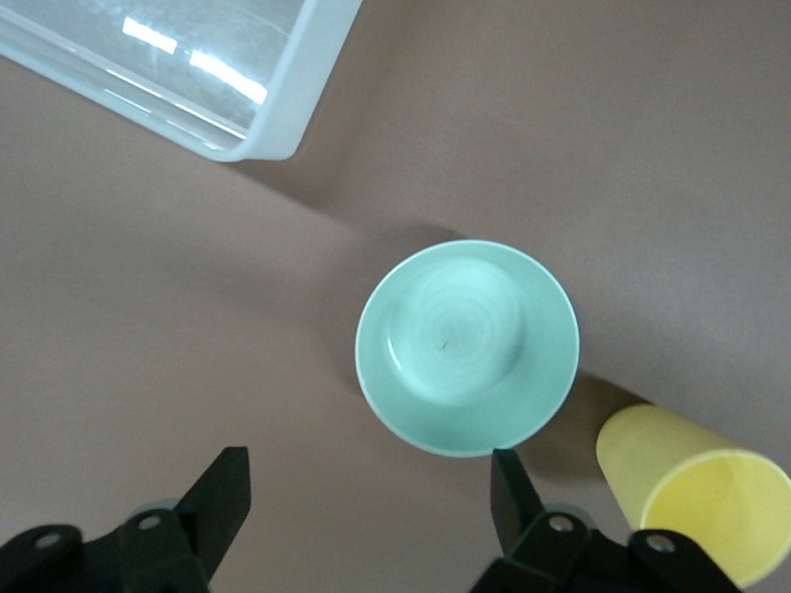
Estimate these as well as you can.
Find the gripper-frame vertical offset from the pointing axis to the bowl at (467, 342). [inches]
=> It's 1.0 in up in the gripper's frame.
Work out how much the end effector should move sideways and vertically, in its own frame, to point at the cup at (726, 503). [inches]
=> Go 7.7 in right and 2.4 in down.
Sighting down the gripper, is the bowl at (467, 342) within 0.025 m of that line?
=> No.
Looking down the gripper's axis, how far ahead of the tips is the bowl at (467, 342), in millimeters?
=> 138 mm in the pointing direction.
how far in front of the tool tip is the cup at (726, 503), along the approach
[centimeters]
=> 9.9 cm more.
